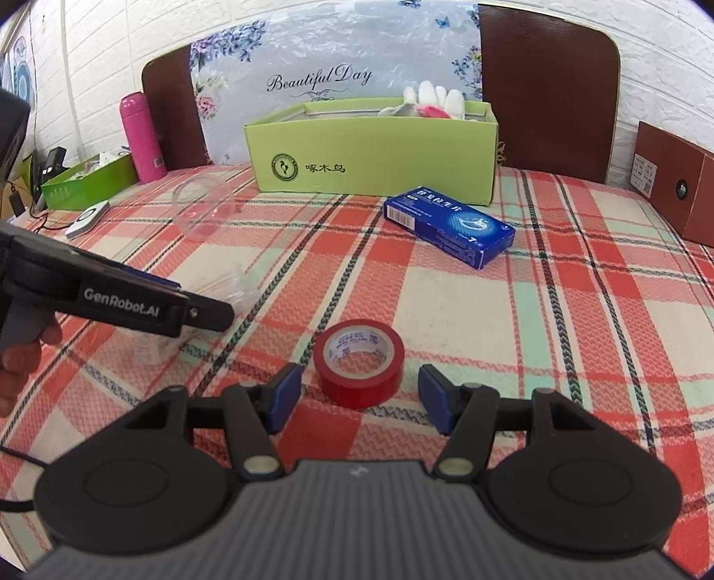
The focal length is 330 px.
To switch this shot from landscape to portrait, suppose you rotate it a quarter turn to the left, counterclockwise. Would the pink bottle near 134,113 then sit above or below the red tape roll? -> Below.
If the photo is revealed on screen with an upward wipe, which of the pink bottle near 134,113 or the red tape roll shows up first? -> The red tape roll.
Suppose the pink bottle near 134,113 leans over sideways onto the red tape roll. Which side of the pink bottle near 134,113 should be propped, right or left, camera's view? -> Right.
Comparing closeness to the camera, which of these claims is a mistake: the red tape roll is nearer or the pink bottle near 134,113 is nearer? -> The pink bottle is nearer.
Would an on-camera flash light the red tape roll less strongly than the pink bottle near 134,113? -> No.
